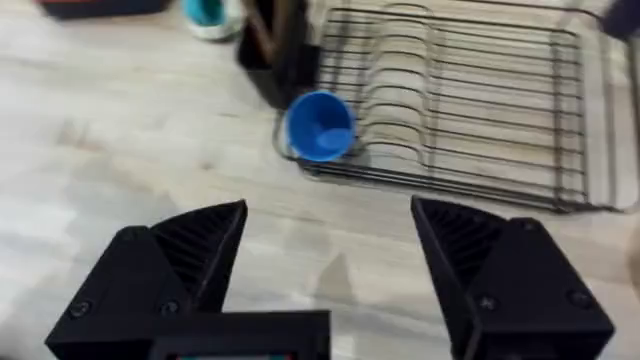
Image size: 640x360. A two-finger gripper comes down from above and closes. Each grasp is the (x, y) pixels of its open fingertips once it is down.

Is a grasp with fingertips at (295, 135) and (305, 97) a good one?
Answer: No

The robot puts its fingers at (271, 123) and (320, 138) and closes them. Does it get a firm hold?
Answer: Yes

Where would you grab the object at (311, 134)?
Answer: [[289, 152], [356, 132]]

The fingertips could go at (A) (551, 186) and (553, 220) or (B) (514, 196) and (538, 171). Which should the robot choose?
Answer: A

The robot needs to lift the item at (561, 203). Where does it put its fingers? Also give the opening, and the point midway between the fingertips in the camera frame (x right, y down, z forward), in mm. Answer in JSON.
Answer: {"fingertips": [[553, 190], [554, 217]], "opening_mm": 35, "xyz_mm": [288, 36, 458]}

